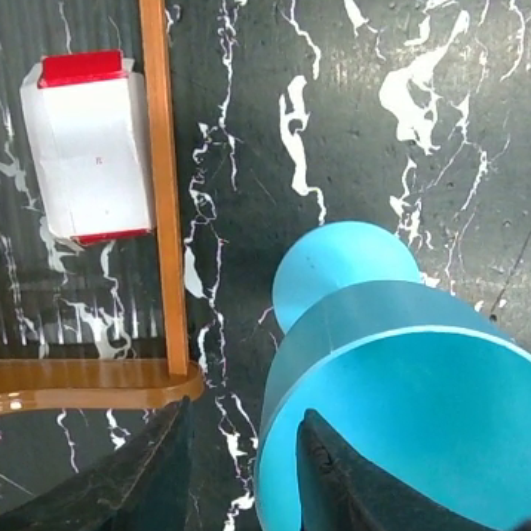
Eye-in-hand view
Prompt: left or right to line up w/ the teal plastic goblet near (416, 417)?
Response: right

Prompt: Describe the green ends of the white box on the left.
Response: The white box's ends are red, not green.

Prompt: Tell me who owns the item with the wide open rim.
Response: The photo can't show who owns it.

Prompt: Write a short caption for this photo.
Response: Gripper approaching a goblet on a marbled surface

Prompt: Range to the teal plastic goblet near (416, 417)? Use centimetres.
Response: 21.4

